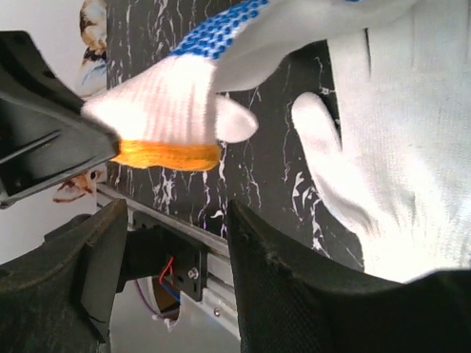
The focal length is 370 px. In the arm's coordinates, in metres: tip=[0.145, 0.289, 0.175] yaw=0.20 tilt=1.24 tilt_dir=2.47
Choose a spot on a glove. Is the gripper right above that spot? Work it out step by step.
Glove: pixel (402, 179)
Going straight down, the gripper lands at: (411, 185)
Gap right in the image ≈ -0.004 m
Gap up in the image ≈ 0.004 m
Image right, in the arm's axes = (cos(yaw), sin(yaw)) = (cos(0.20), sin(0.20)) = (0.980, 0.199)
Image up, in the arm's axes = (-sin(yaw), cos(yaw)) = (-0.199, 0.980)
Move = gap right × image right + gap up × image up = -0.004 × (0.980, 0.199) + 0.004 × (-0.199, 0.980) = (-0.005, 0.003) m
New position = tip + move = (0.145, 0.289) + (-0.005, 0.003) = (0.140, 0.292) m
Length of the move = √((-0.005)² + 0.003²) = 0.006 m
Lined up (within 0.02 m)? 0.006 < 0.02, so yes
